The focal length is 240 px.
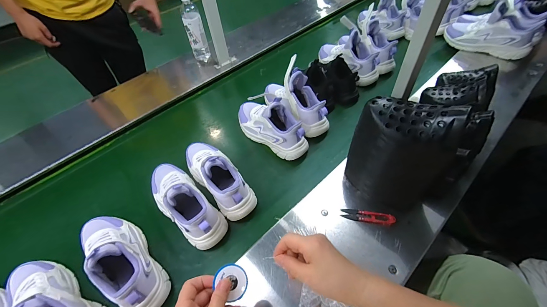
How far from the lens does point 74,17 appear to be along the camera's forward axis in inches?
37.55

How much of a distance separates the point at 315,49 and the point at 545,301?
1.157m

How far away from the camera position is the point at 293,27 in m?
1.024

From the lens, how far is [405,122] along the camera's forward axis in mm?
387

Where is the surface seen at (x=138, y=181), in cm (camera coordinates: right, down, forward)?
(-36.6, 7.5, 64.2)

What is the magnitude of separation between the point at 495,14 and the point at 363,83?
0.429 metres

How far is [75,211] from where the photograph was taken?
24.21 inches

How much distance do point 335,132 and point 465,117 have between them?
14.04 inches

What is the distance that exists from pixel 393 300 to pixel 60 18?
1.377 m

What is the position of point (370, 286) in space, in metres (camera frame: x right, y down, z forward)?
(0.113, 0.156, 0.276)

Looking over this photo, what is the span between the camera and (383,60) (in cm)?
74.9

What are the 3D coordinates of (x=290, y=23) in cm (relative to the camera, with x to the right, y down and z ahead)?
(7.7, -57.3, 104.5)

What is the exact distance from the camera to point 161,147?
30.74 inches

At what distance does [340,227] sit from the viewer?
19.06 inches

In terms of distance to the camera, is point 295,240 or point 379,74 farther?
point 379,74

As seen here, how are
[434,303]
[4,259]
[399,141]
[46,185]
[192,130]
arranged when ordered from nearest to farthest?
[434,303] < [399,141] < [4,259] < [46,185] < [192,130]

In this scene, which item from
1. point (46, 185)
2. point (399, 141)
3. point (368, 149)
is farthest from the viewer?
point (46, 185)

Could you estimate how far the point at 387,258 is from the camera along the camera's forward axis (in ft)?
1.439

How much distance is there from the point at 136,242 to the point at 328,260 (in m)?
0.397

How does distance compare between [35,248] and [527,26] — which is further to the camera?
[527,26]

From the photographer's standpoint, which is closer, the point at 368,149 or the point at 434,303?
the point at 434,303

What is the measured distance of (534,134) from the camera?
965mm

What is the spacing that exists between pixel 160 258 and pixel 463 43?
3.614 feet
